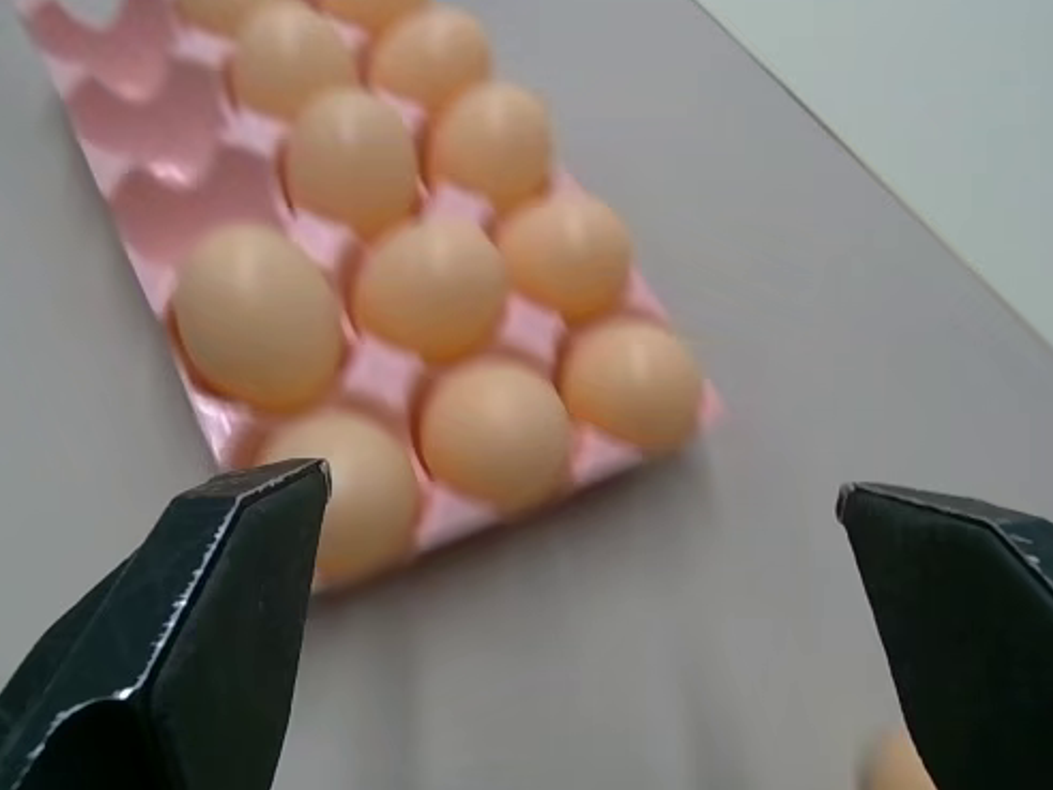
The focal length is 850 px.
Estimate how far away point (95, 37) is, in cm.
28.3
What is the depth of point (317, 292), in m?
0.214
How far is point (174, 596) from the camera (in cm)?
6.4
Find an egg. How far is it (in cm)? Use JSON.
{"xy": [255, 309], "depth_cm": 20.5}
